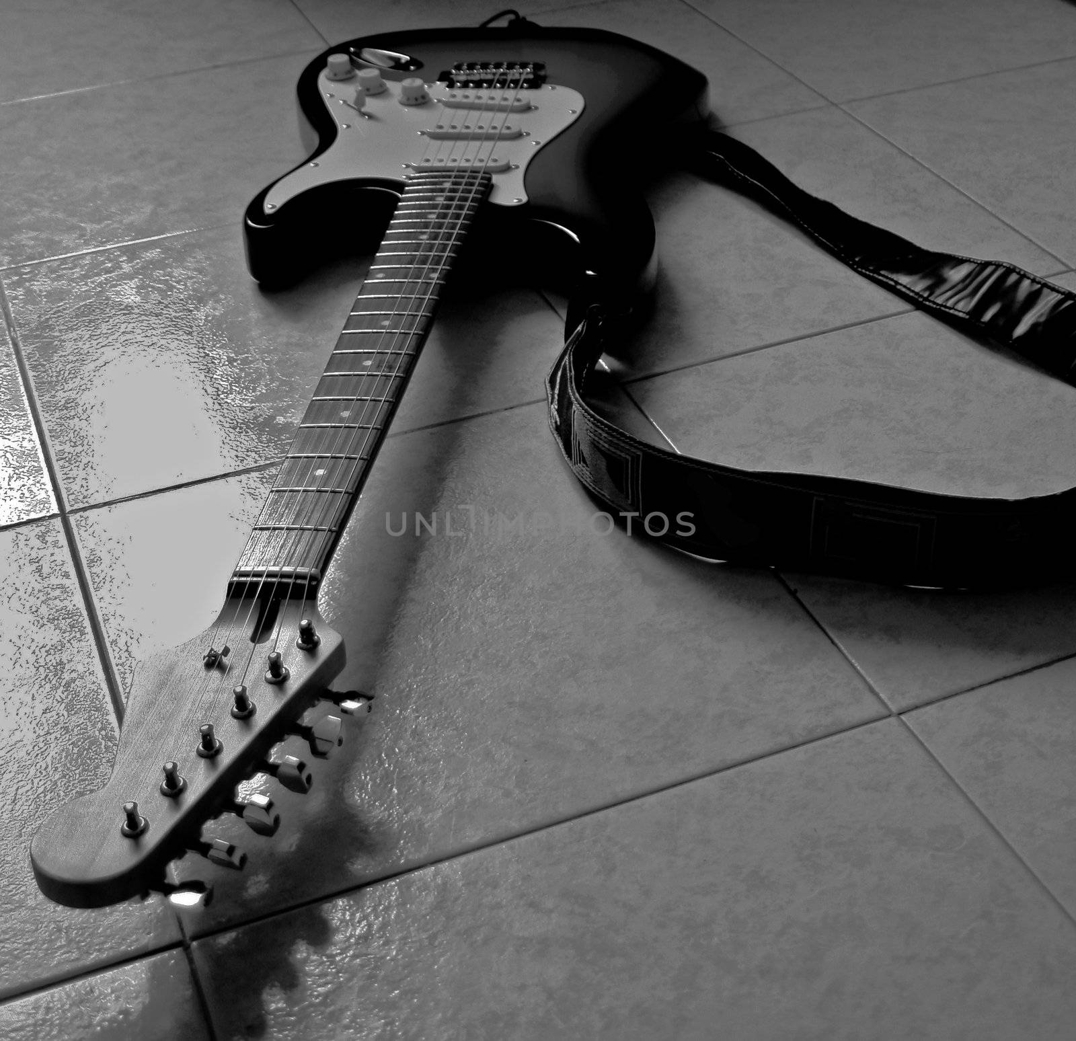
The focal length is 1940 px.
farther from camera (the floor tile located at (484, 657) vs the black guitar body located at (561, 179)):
The black guitar body.
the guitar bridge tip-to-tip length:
76 mm.
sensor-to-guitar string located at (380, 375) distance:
1042 mm.
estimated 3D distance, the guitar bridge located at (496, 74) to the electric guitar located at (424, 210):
211 mm.
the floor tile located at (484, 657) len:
369 mm.
